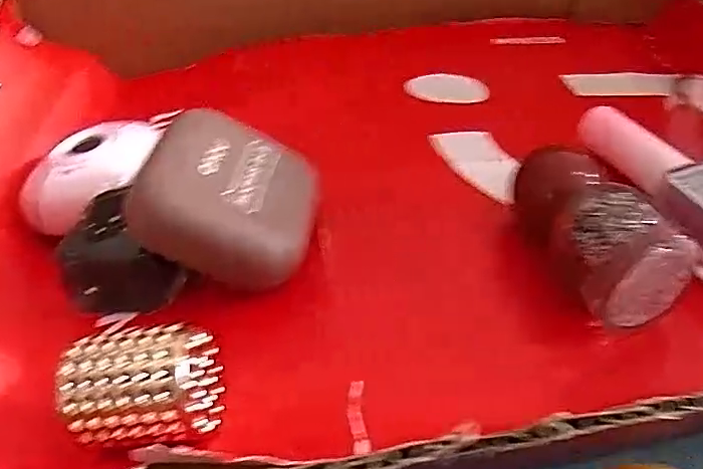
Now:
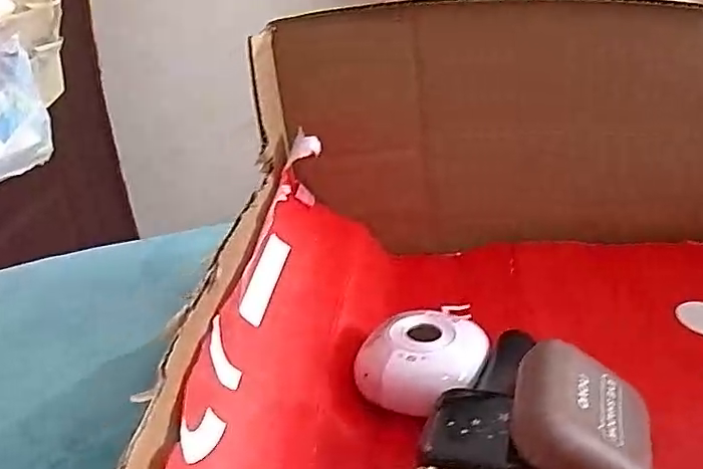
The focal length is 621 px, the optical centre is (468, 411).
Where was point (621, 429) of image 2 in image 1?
[259, 196]
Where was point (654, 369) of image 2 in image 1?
[362, 139]
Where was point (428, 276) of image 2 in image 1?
[150, 92]
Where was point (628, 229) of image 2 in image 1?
[376, 16]
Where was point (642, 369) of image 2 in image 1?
[347, 141]
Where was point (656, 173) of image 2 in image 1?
out of view
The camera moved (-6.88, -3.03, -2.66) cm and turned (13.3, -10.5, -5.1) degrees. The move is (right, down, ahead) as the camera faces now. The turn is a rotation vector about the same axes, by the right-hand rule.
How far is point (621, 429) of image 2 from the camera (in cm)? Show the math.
Match in image 1: (259, 196)
Lens distortion: too large to triangulate
Estimated depth ≈ 18.9 cm
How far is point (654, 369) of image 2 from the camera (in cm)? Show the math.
Match in image 1: (362, 139)
Lens distortion: too large to triangulate
Estimated depth ≈ 24.9 cm
